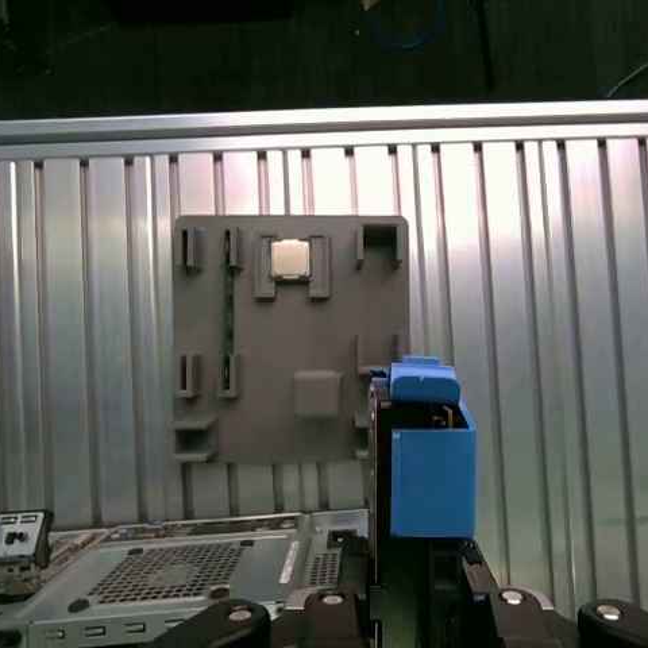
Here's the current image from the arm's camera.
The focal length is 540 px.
For the grey holder block at 196,438 to end up horizontally centred in the image, which way sideways does it need to move?
Answer:
Right.
the spot where the grey holder block at 196,438 is: what camera-relative move (left/right, up/down, forward/back) gets the small square silver processor chip at 292,253 there?
Answer:
Left: 76 millimeters, down: 154 millimeters, back: 16 millimeters.
Is the small square silver processor chip too wide to fit in a gripper that opens to 10 millimeters? Write 1 for yes and 0 for no.
Answer:
1
